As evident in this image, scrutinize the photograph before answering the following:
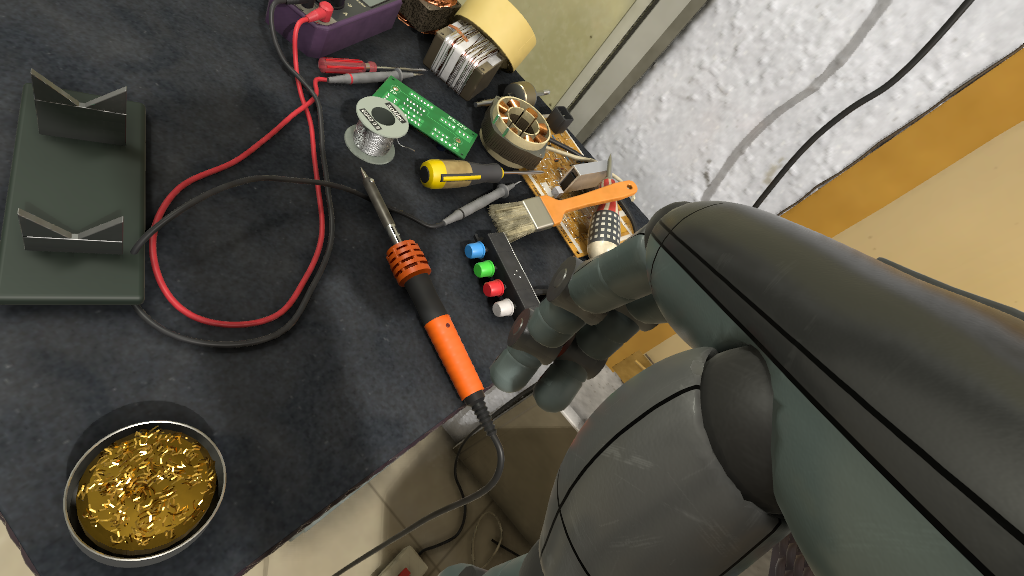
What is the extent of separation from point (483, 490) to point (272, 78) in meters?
0.356

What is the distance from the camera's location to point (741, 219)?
112 millimetres

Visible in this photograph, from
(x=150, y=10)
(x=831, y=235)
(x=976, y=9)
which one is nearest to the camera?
(x=150, y=10)

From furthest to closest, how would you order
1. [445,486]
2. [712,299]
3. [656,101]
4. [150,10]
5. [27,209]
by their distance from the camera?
[445,486] → [656,101] → [150,10] → [27,209] → [712,299]

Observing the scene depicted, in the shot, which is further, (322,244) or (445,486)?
(445,486)

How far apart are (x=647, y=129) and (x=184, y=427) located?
548mm

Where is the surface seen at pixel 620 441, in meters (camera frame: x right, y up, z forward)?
(0.018, -0.025, 0.090)

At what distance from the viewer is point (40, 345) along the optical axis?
265mm

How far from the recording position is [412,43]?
55.8 cm

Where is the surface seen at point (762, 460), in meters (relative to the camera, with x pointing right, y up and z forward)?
(0.036, -0.025, 0.078)

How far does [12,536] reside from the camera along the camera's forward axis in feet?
0.788

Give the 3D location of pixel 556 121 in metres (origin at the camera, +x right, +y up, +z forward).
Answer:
(0.049, 0.182, 0.593)

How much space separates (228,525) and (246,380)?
76mm

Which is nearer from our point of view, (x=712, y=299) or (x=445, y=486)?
(x=712, y=299)

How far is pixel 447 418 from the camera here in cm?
38.1

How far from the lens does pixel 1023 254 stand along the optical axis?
19.03 inches

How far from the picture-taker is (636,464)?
87 mm

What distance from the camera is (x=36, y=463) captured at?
0.242 m

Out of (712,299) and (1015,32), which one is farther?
(1015,32)

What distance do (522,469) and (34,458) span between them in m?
0.862

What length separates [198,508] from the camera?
243 millimetres

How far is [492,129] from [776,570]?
51.1cm

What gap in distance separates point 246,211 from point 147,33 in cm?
16.2
